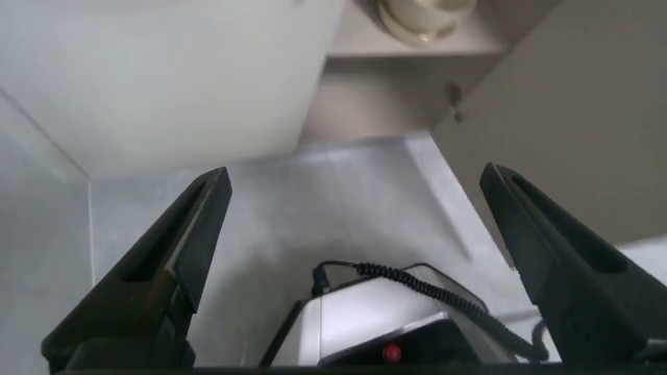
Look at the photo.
Q1. Determine whether the point at x=467, y=239 is positioned farther from the camera than the point at x=255, y=119.
A1. yes

Q2. I need to know: is the point at x=53, y=197 over 34 cm from the camera?
A2. yes

Q3. Report the depth value at the point at x=203, y=102.
A3. 49.6 cm

Q4. Distance of the point at x=296, y=55 from the lens?
A4. 45.4 cm

